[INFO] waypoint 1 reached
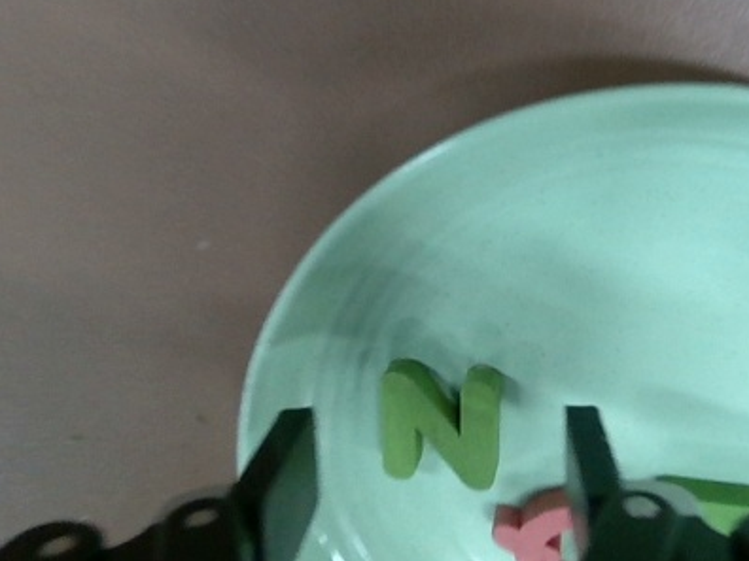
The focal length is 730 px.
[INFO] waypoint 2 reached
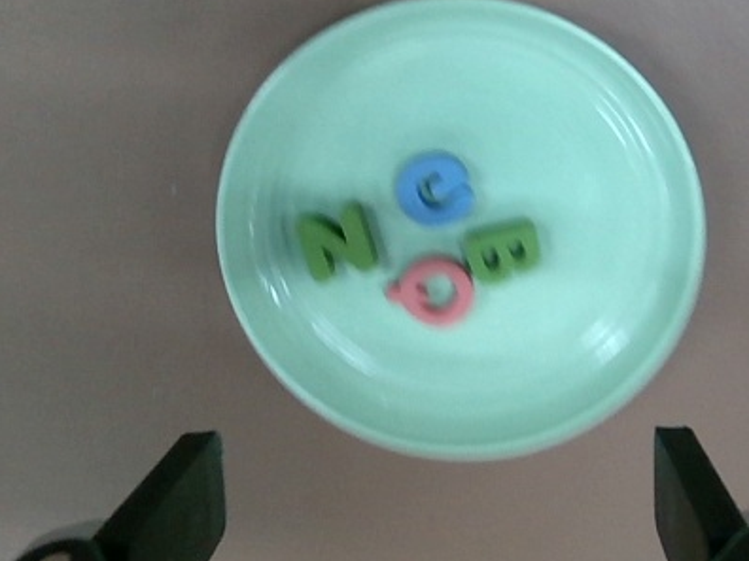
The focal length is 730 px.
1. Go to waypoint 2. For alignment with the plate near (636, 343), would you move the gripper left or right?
Right.
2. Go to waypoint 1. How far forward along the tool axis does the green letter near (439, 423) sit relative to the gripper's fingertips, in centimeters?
Approx. 1.7 cm.
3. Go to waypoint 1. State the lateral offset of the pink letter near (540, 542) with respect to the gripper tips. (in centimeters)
Right 2.5 cm.
